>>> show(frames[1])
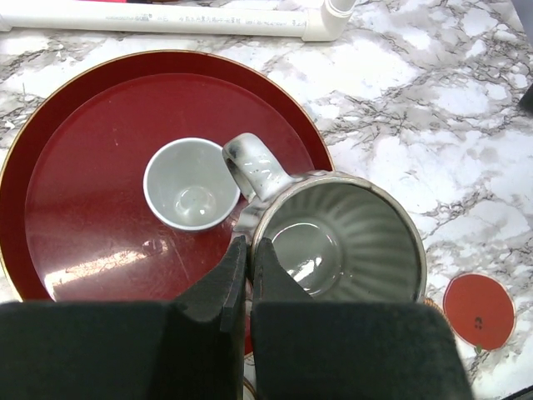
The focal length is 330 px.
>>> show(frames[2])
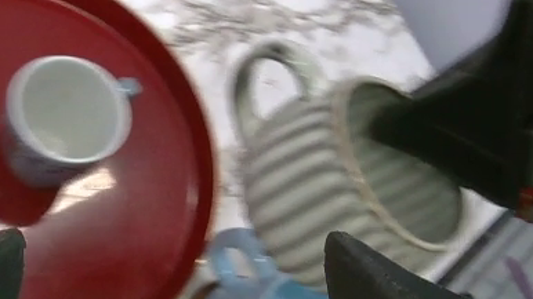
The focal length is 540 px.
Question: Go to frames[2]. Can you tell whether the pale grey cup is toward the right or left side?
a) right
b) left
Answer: b

